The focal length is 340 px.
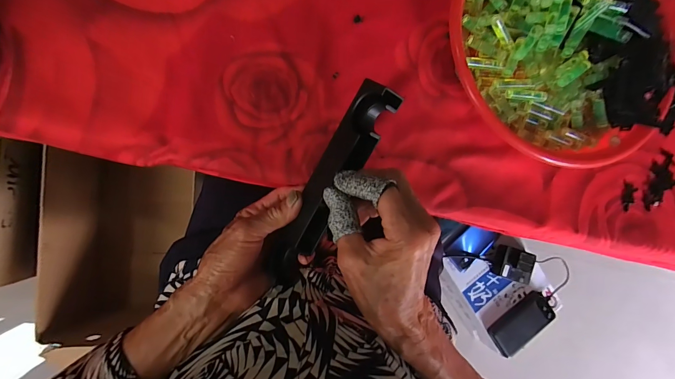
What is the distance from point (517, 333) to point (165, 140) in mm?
787

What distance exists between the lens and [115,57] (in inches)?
11.61

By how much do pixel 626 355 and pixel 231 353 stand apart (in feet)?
5.690

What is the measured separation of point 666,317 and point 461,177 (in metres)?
1.292

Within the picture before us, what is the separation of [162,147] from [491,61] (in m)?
0.321

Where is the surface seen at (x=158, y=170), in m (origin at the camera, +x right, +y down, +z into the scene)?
(-0.416, -0.045, 0.781)

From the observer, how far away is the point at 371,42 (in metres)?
0.325

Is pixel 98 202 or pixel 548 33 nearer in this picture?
pixel 548 33

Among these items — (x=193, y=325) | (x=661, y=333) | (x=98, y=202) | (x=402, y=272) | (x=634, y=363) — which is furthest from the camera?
(x=634, y=363)

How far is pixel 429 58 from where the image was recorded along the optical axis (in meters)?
0.335

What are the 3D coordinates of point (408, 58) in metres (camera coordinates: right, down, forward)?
(0.070, -0.129, 0.329)

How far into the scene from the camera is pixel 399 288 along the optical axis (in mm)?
231

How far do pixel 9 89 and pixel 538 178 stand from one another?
490 mm

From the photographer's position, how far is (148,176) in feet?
2.531

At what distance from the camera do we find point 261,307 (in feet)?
0.978

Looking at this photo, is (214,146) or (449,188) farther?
(449,188)

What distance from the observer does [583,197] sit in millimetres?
357

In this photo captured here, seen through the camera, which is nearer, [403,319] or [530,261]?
[403,319]

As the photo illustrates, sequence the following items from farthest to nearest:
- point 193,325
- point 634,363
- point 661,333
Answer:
point 634,363, point 661,333, point 193,325

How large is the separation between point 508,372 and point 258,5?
2.200 metres

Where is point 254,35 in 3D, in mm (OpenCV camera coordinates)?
(-76, -141, 306)

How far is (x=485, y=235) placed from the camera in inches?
29.27

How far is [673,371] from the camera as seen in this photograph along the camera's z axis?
1.194 meters
